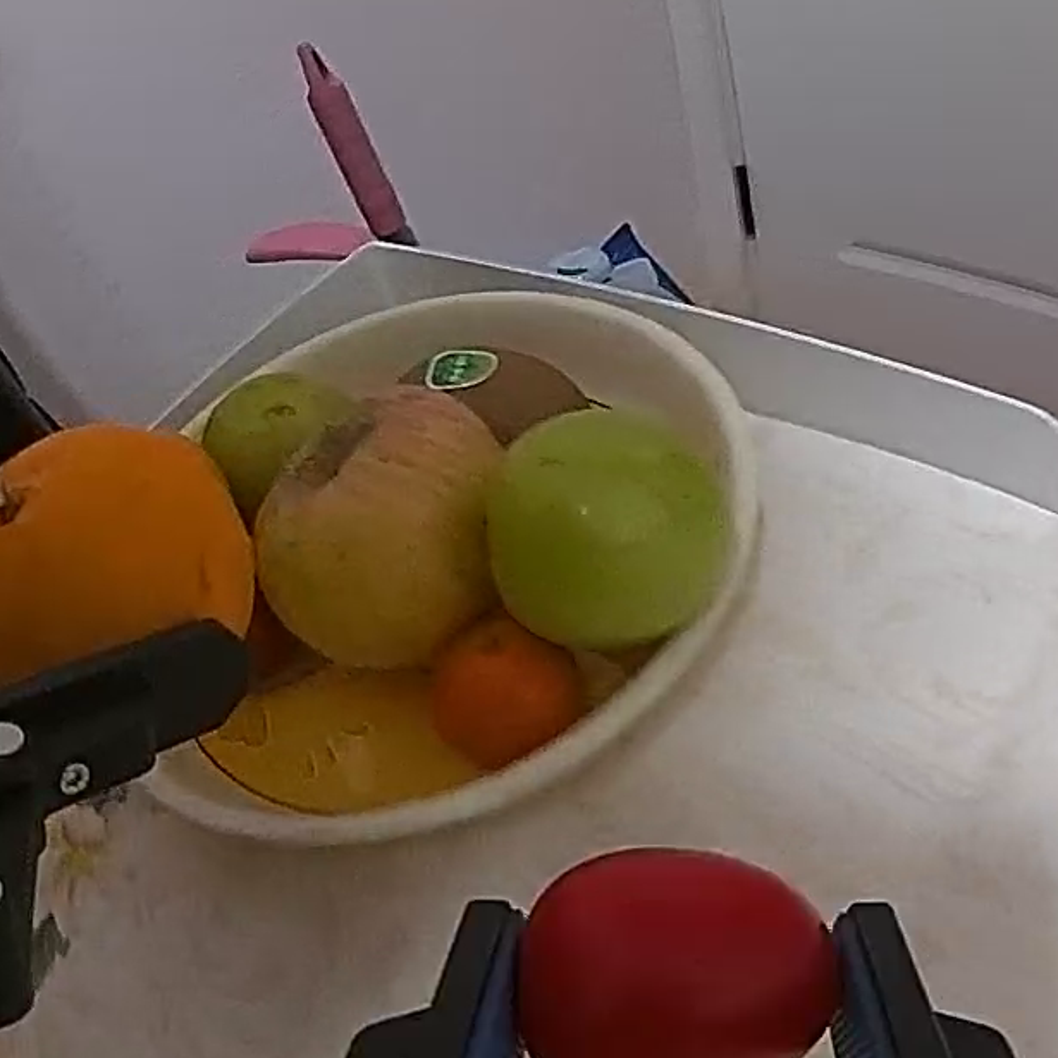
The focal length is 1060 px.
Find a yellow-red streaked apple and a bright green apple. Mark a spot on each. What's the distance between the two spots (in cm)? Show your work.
Yellow-red streaked apple: pixel (377, 530), depth ≈ 23.2 cm
Bright green apple: pixel (609, 530), depth ≈ 21.6 cm
Gap in the image plane ≈ 5.4 cm
Depth gap = 23.2 - 21.6 = 1.6 cm
Distance = √(gap in the image plane² + depth gap²) = √(5.4² + 1.6²) = 5.6 cm
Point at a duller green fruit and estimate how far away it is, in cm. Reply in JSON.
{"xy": [265, 427], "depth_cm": 28.3}
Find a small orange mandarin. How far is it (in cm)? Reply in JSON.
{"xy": [506, 694], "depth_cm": 23.8}
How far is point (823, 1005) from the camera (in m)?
0.109
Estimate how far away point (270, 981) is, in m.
0.238
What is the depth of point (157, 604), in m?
0.157
